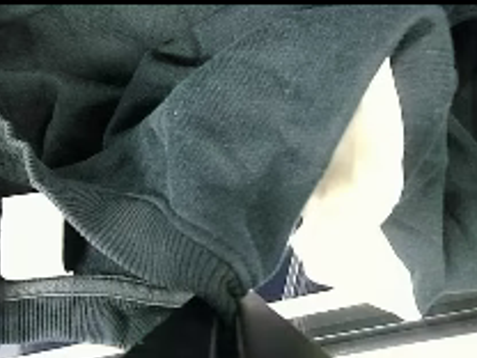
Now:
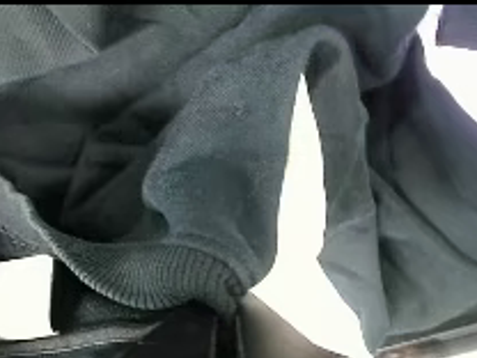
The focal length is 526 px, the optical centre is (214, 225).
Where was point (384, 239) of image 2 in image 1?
[452, 192]
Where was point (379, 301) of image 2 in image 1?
[438, 257]
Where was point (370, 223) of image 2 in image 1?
[444, 171]
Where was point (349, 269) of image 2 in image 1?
[414, 219]
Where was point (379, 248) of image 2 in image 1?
[444, 202]
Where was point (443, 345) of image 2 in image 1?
out of view
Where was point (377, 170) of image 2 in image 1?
[457, 117]
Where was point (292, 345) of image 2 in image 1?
moved
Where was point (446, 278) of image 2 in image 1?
out of view
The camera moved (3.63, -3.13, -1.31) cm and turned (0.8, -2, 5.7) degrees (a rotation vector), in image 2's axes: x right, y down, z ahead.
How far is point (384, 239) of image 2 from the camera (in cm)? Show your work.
In image 1: (452, 192)
Lens distortion: small
With the camera's turn undone = (452, 192) rotated by (-0.8, 2, -5.7) degrees = (470, 174)
Shift in x = 470 − 384 = 86 px
Pixels from centre = 470 − 214 = 256 px
Depth = (focal length × move right − pixels from centre × move ahead) / shift = (526 × 3.63 − 256 × (-1.31)) / 86 = (1909.38 − (-335.36)) / 86 = 2244.74 / 86 = 26.1 cm
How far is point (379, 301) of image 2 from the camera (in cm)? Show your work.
In image 1: (438, 257)
Lens distortion: small
With the camera's turn undone = (438, 257) rotated by (-0.8, 2, -5.7) degrees = (463, 241)
Shift in x = 463 − 379 = 84 px
Pixels from centre = 463 − 214 = 249 px
Depth = (focal length × move right − pixels from centre × move ahead) / shift = (526 × 3.63 − 249 × (-1.31)) / 84 = (1909.38 − (-326.19)) / 84 = 2235.57 / 84 = 26.6 cm
